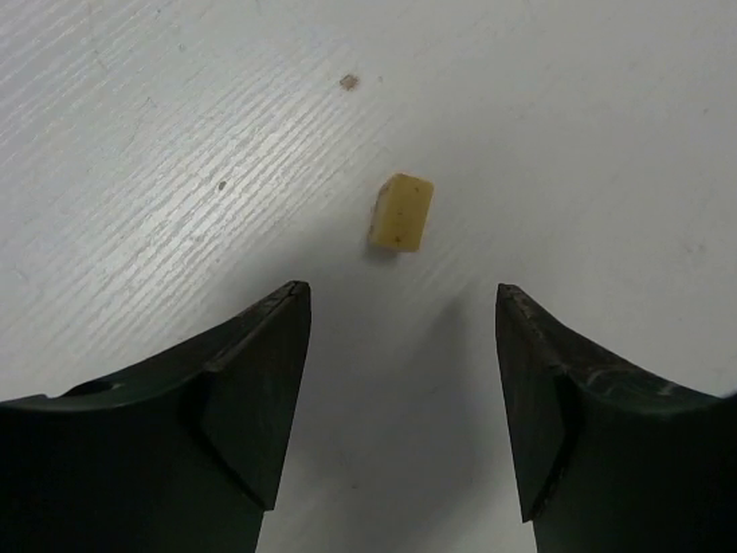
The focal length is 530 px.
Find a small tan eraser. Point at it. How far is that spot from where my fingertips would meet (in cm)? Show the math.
Where the fingertips would meet: at (400, 295), depth ≈ 14.9 cm
Small tan eraser: at (402, 212), depth ≈ 16.7 cm
Forward = object depth - fingertip depth = 16.7 - 14.9 = 1.8 cm
Right of the fingertips ≈ 0.0 cm
Down from the fingertips ≈ -2.4 cm
Total distance = √(forward² + right² + down²) = √(1.8² + 0.0² + (-2.4)²) = 3.0 cm
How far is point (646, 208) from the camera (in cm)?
21.1
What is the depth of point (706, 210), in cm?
21.8
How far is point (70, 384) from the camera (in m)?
0.161
